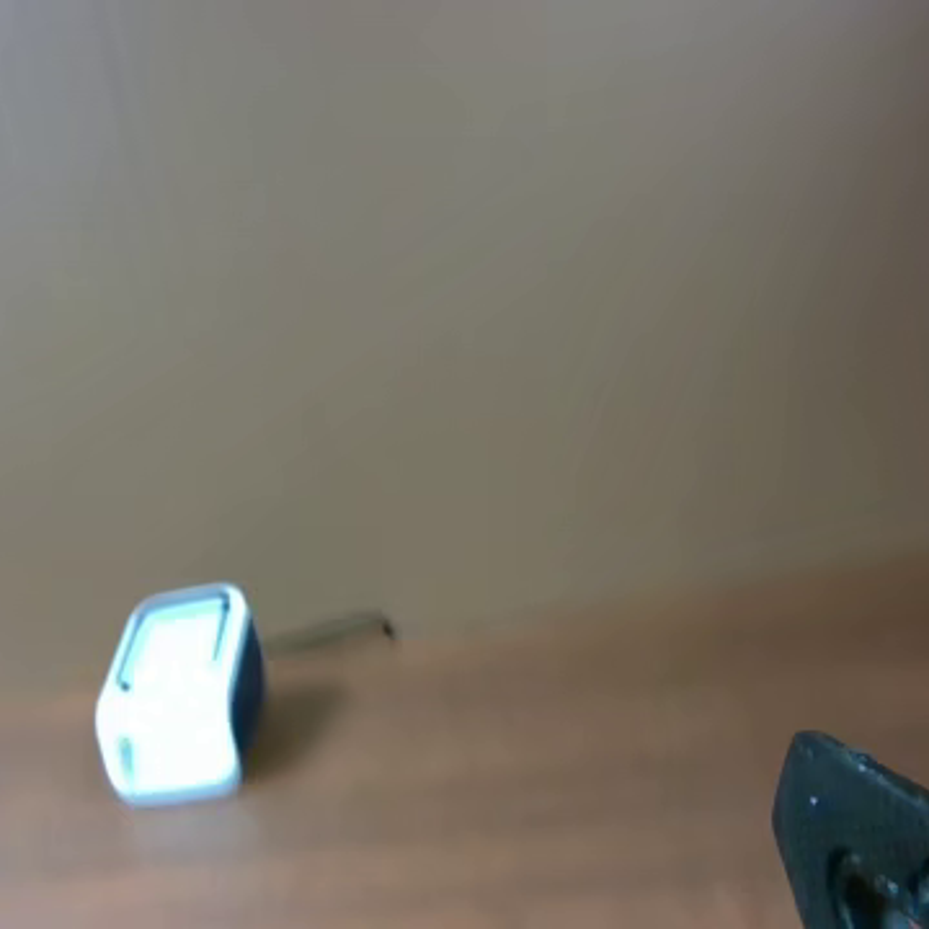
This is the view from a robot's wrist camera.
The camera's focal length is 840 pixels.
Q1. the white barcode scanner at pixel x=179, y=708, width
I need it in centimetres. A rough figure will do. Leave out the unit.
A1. 11

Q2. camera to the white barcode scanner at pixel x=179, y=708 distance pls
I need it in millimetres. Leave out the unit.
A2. 516

